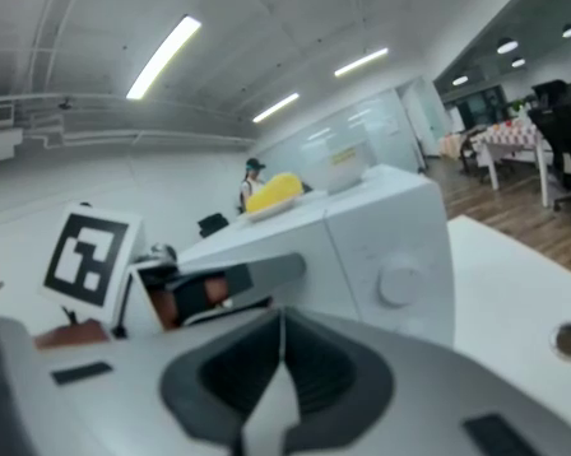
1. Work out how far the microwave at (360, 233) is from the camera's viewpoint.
158 mm or so.
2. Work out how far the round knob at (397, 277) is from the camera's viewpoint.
151 mm or so.
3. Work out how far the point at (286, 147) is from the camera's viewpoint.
5194 mm or so.
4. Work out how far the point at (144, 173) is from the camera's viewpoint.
2844 mm or so.
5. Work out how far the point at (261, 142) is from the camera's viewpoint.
5406 mm or so.
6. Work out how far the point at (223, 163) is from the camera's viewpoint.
4644 mm or so.
